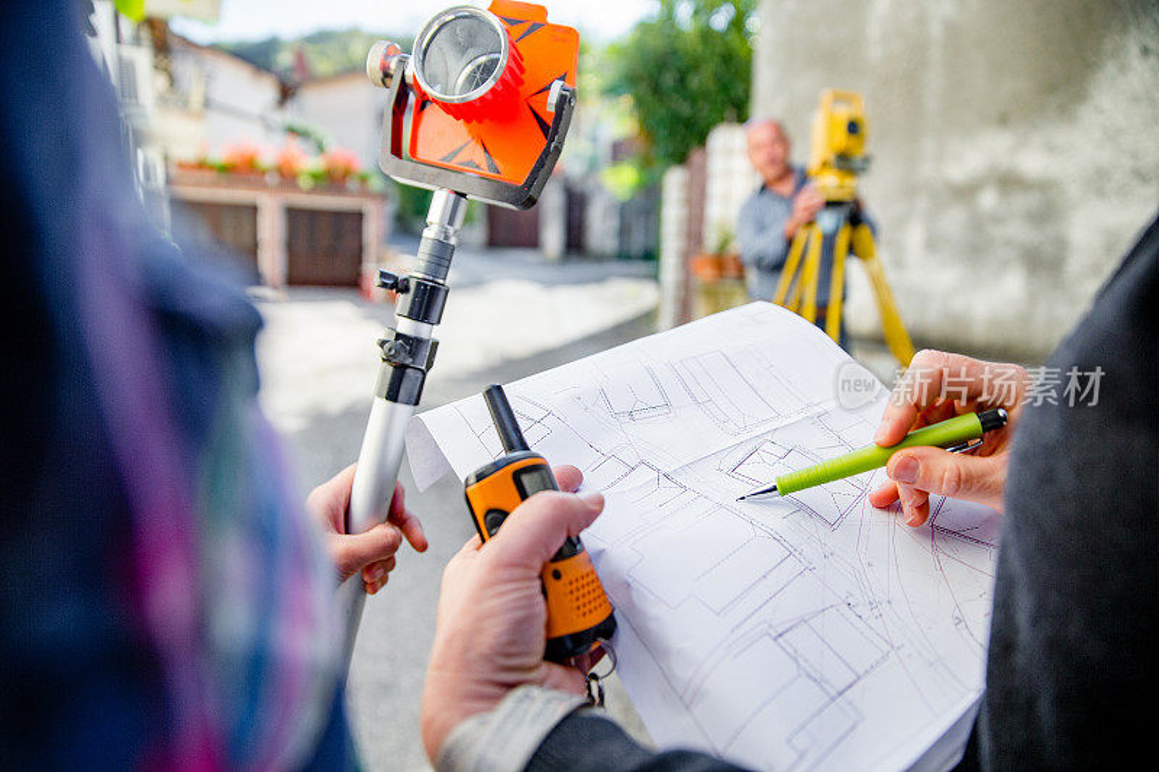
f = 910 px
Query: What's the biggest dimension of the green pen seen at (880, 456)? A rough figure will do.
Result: Roughly 16 centimetres
